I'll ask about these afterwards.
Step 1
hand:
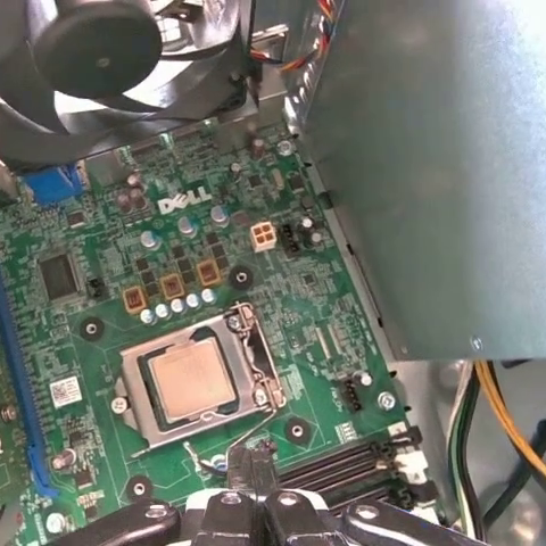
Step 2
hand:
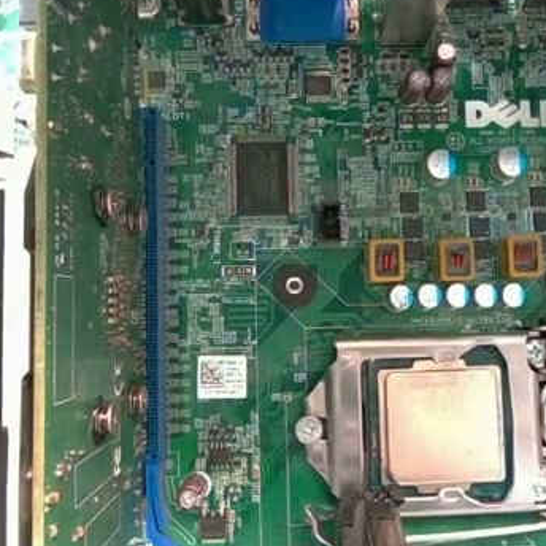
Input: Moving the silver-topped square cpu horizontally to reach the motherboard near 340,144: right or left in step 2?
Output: Left
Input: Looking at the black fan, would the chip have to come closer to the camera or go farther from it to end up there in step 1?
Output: Closer
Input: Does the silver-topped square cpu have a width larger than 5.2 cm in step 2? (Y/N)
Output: N
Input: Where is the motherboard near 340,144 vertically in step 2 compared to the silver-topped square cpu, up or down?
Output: Up
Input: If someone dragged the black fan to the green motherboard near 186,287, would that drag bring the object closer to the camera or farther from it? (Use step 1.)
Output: Farther
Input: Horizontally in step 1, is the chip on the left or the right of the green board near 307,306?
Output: Left
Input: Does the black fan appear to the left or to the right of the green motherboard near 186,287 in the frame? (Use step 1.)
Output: Left
